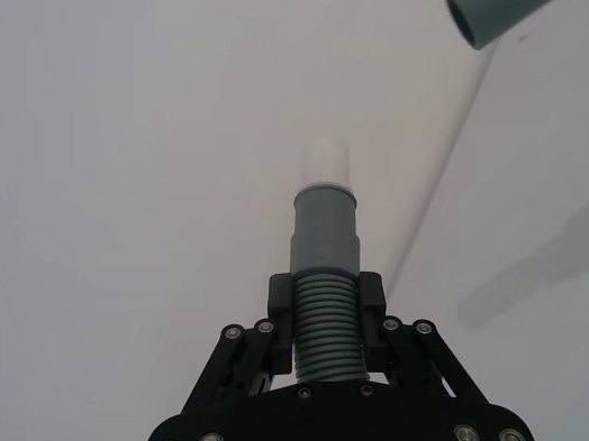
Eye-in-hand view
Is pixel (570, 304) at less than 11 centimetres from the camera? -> no
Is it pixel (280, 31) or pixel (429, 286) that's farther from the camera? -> pixel (280, 31)
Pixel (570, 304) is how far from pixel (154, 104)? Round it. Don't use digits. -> thirty-two centimetres
